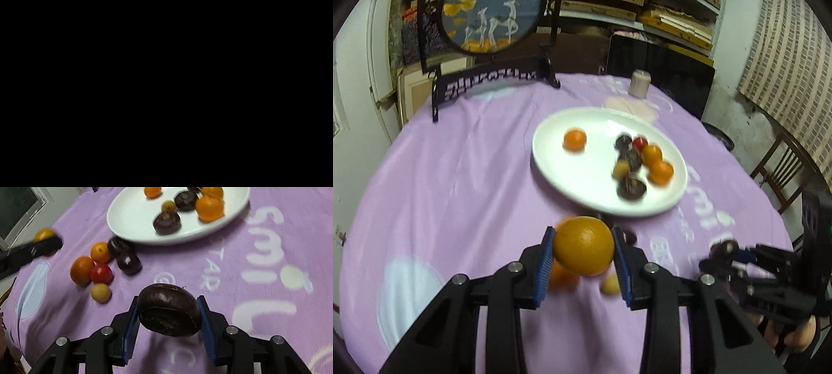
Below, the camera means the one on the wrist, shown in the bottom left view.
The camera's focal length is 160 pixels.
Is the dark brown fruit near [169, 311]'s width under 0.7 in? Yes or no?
no

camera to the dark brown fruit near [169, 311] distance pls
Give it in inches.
Roughly 3.5 in from the viewpoint.

